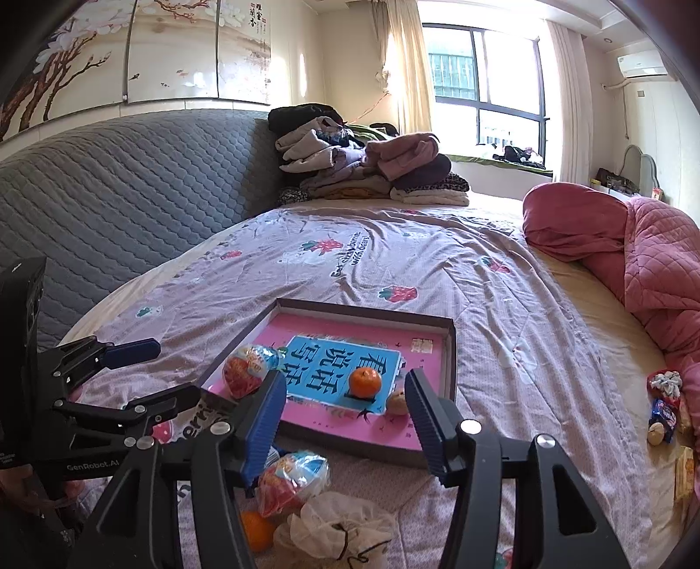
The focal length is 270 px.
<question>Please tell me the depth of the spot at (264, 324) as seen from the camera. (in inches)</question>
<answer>17.4</answer>
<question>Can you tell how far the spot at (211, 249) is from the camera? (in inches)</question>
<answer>30.7</answer>
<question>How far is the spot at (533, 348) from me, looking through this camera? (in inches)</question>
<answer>13.8</answer>
